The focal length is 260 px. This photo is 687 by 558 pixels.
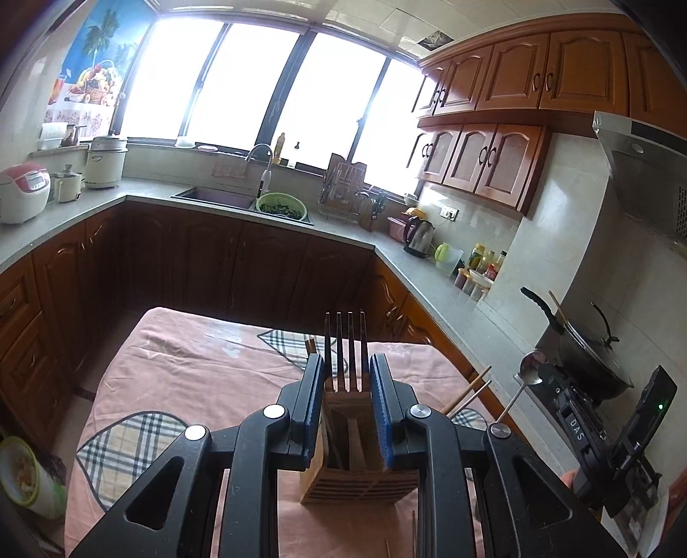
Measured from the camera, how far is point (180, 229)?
4.280 feet

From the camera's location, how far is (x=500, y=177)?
1.129 meters

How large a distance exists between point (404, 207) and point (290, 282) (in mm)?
1164

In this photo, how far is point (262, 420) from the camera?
0.069 metres

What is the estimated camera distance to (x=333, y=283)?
1623 mm

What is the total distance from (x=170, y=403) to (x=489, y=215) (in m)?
1.657

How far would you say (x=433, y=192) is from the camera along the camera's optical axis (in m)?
1.913

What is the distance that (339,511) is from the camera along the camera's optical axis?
0.895ft

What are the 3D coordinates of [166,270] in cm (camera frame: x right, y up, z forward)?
(-107.3, 11.9, 138.7)

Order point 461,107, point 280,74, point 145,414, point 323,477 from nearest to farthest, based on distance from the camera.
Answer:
point 323,477 < point 145,414 < point 461,107 < point 280,74

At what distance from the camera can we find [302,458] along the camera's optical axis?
0.064 m

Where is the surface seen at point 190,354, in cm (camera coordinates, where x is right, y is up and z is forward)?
(-29.6, -12.5, 45.4)

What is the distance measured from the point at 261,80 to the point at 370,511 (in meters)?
2.675

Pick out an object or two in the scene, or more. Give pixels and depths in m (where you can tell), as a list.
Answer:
- wooden utensil holder (359, 476): 0.239 m
- green colander (281, 206): 1.680 m
- metal fork (351, 361)
- pink heart-patterned cloth (188, 378): 0.401 m

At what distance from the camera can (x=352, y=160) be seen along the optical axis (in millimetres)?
2178

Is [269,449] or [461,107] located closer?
[269,449]

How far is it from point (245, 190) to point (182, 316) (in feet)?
5.523

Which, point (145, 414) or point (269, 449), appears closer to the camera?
point (269, 449)
